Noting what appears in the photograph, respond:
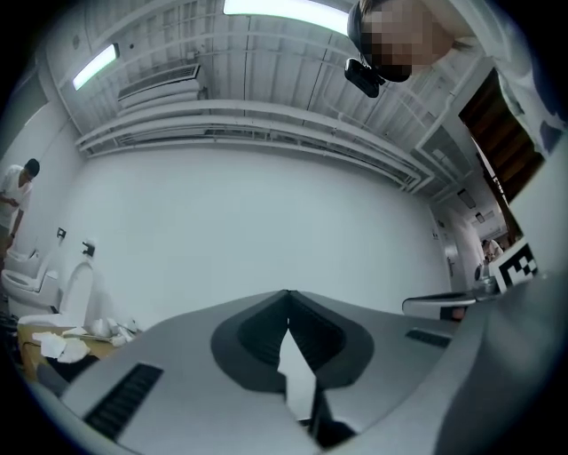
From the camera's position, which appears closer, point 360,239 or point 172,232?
point 172,232

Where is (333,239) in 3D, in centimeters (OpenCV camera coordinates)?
(39.5, 10.5, 106.7)

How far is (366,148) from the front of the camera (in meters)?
1.237

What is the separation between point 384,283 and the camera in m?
0.981

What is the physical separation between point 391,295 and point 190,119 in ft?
8.456

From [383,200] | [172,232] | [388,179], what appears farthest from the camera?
[388,179]

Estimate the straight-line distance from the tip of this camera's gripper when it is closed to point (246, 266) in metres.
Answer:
0.821

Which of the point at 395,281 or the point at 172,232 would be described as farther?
the point at 395,281

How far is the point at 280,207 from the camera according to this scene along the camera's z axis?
1.099m

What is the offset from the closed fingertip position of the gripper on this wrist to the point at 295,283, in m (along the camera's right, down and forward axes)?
(0.064, 0.336, 0.757)

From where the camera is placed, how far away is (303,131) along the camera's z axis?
1.137 meters

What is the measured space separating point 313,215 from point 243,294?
81.2 cm

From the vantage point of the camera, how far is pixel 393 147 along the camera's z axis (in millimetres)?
1133

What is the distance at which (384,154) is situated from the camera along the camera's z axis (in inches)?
50.28

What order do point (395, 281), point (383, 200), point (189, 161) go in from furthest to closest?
1. point (383, 200)
2. point (189, 161)
3. point (395, 281)

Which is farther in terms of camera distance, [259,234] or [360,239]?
[360,239]

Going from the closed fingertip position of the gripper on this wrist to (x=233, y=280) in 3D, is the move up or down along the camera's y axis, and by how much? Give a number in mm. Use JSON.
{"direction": "down", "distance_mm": 295}

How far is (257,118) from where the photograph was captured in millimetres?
1049

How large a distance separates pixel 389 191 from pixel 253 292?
2.021m

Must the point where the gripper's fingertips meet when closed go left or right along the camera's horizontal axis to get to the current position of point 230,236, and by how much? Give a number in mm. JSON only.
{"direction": "left", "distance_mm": 402}

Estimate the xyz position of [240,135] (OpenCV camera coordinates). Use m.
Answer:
(-0.527, -1.086, 1.371)

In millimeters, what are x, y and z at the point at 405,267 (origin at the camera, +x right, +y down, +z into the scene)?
(1256, 423, 1098)

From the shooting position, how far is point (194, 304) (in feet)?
2.254

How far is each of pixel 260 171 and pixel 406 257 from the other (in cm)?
177.8

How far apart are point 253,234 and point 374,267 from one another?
3.481 ft

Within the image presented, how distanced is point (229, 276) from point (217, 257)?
0.512 feet

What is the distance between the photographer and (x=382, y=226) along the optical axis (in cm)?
124.8
